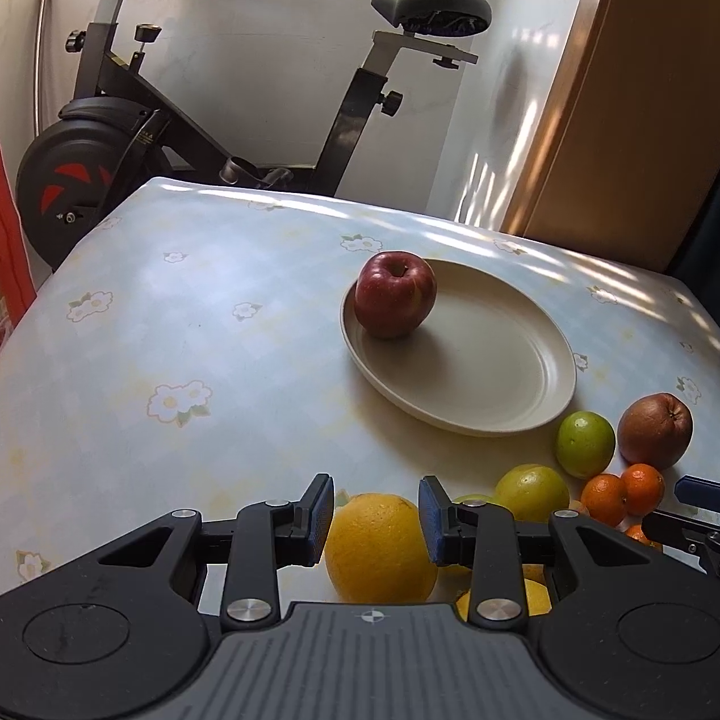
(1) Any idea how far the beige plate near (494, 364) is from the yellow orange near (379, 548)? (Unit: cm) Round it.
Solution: 21 cm
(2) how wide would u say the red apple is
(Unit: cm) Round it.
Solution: 6 cm
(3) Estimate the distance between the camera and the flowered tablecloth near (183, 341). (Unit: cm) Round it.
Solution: 30 cm
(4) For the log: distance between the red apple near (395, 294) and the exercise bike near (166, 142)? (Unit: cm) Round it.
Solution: 75 cm
